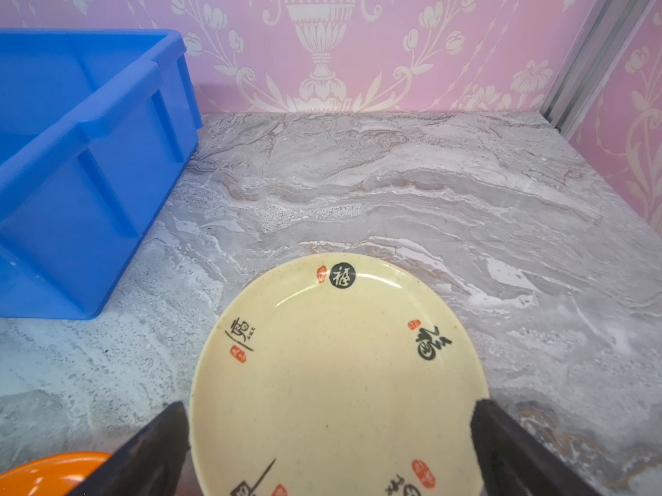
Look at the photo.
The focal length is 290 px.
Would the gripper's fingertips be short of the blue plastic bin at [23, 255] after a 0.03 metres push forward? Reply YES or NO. YES
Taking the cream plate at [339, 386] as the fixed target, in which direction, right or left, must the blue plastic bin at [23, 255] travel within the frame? right
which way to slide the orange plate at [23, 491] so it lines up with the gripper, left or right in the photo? right
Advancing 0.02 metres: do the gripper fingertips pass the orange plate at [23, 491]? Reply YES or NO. YES
